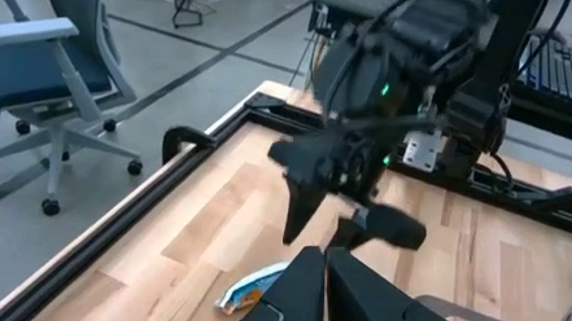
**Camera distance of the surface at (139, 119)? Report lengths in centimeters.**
About 221.8 centimeters.

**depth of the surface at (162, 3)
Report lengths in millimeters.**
Looks like 3710 millimeters.

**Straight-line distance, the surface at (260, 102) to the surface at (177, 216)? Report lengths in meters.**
approx 0.319 meters

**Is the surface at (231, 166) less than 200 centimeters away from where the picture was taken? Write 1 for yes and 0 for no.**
1

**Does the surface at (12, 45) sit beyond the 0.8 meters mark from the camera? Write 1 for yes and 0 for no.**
1

